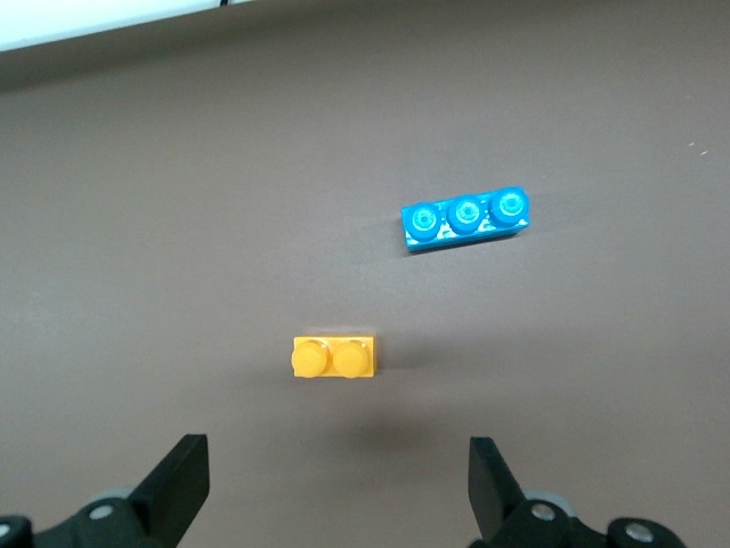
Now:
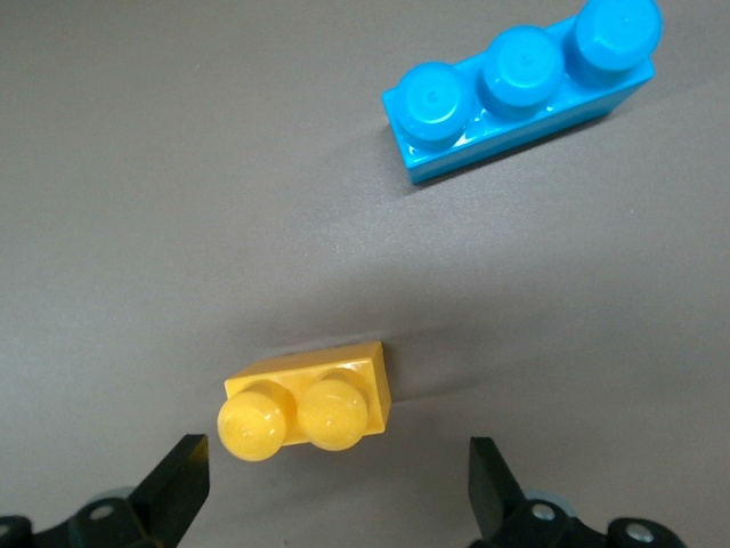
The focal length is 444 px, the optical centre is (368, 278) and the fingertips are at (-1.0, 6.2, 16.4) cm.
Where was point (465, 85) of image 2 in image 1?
[439, 215]
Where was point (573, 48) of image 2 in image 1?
[490, 208]
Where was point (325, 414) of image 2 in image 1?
[348, 360]
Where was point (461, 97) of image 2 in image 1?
[437, 220]
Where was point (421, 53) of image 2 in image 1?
[424, 185]
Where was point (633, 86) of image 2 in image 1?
[519, 228]
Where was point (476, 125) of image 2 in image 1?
[443, 232]
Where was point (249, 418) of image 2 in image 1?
[310, 355]
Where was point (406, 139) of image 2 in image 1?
[409, 234]
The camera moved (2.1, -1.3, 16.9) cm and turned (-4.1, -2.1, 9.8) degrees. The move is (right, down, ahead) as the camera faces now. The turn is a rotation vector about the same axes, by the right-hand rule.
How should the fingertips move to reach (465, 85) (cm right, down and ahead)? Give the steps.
In image 1: (439, 215)
Lens distortion: small
With the camera's turn undone = (439, 215) rotated by (4.1, 2.1, -9.8) degrees = (442, 169)
Disparity in y = 169 - 85 = 84 px
Pixels from centre = 169 - 278 = -109 px
Depth = (focal length * move down - pixels from centre * move ahead) / disparity = (444 * (-1.3) - (-109) * 16.9) / 84 = (-577.2 - (-1842.1)) / 84 = 1264.9 / 84 = 15.1 cm
Right of the camera = (x - centre x) * depth / focal length = (465 - 368) * 15.1 / 444 = 3.3 cm
Down from the camera = (y - centre y) * depth / focal length = (85 - 278) * 15.1 / 444 = -6.6 cm
Offset = (right, down, depth) - fingertips = (3.3, -6.6, 15.1) - (-1.0, 6.2, 16.4) = (4.3, -12.8, -1.3) cm
Would closing now pinch that exact spot? no
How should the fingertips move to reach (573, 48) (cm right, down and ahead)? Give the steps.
In image 1: (490, 208)
Lens distortion: small
With the camera's turn undone = (490, 208) rotated by (4.1, 2.1, -9.8) degrees = (493, 152)
Disparity in y = 152 - 48 = 104 px
Pixels from centre = 152 - 278 = -126 px
Depth = (focal length * move down - pixels from centre * move ahead) / disparity = (444 * (-1.3) - (-126) * 16.9) / 104 = (-577.2 - (-2129.4)) / 104 = 1552.2 / 104 = 14.9 cm
Right of the camera = (x - centre x) * depth / focal length = (573 - 368) * 14.9 / 444 = 6.9 cm
Down from the camera = (y - centre y) * depth / focal length = (48 - 278) * 14.9 / 444 = -7.7 cm
Offset = (right, down, depth) - fingertips = (6.9, -7.7, 14.9) - (-1.0, 6.2, 16.4) = (7.9, -13.9, -1.5) cm
Would closing now pinch that exact spot? no
